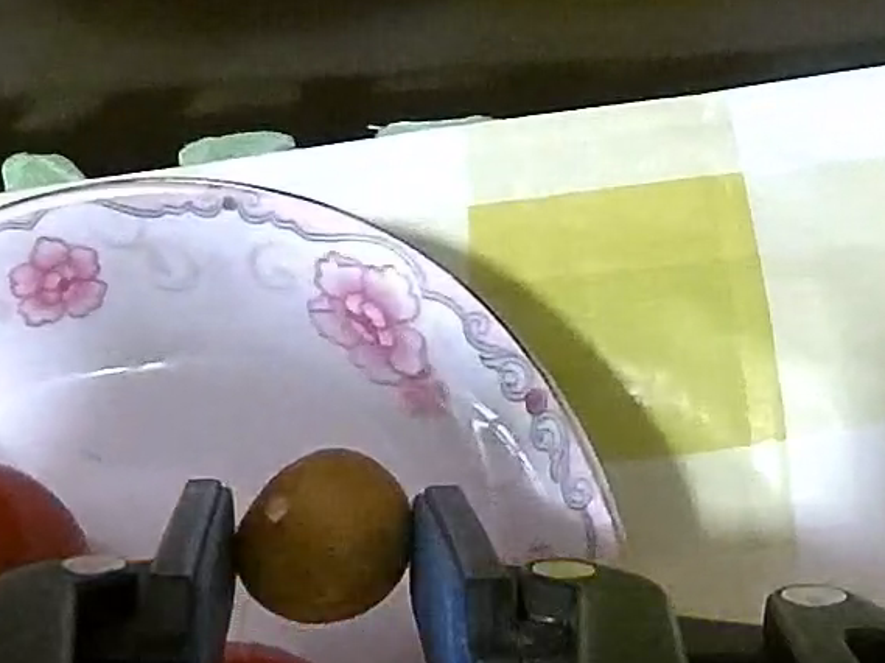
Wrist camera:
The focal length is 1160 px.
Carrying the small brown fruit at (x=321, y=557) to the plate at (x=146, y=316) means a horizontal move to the left in the frame.
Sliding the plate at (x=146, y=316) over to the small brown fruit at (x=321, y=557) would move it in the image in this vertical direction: down.
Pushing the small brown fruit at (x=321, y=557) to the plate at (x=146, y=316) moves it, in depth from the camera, farther
